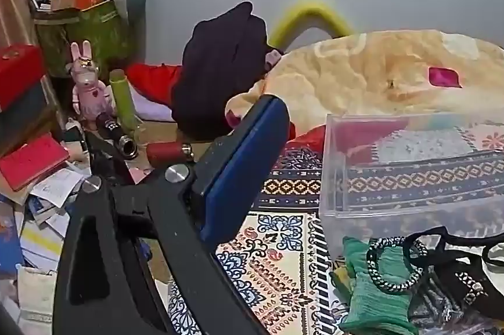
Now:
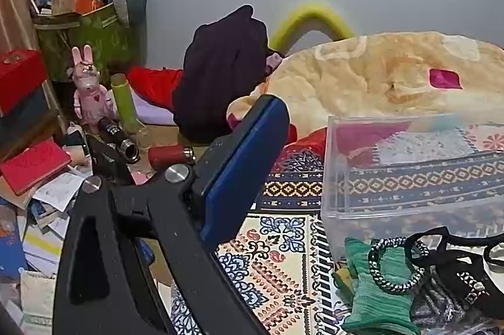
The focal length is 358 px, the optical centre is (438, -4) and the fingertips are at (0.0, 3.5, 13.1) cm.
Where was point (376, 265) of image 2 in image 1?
[374, 265]
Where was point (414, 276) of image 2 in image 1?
[413, 275]
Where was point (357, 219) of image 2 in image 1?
[355, 218]
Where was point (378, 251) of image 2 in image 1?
[376, 250]
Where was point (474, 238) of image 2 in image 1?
[472, 238]
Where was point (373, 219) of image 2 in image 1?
[371, 218]
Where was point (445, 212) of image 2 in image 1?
[443, 211]
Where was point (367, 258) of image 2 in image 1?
[365, 258]
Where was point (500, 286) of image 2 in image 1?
[499, 287]
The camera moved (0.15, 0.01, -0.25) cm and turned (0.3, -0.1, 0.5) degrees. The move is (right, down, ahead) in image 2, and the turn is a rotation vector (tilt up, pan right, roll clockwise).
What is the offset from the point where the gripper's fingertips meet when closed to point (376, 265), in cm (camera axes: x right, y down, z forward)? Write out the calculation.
In image 1: (374, 265)
Lens distortion: too large to triangulate
Depth by eye ≈ 21.0 cm
Right of the camera ≈ -4.7 cm
Down from the camera ≈ 20.4 cm
From the fingertips = (right, down, depth) - fingertips = (-4.7, 20.4, 21.0) - (0.0, 3.5, 13.1) = (-4.7, 16.9, 7.9) cm
Between the fingers? no
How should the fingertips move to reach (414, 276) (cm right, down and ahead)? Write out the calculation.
In image 1: (413, 275)
Lens distortion: too large to triangulate
Depth by eye ≈ 21.0 cm
Right of the camera ≈ -1.8 cm
Down from the camera ≈ 21.4 cm
From the fingertips = (right, down, depth) - fingertips = (-1.8, 21.4, 21.0) - (0.0, 3.5, 13.1) = (-1.8, 17.9, 7.9) cm
Between the fingers? no
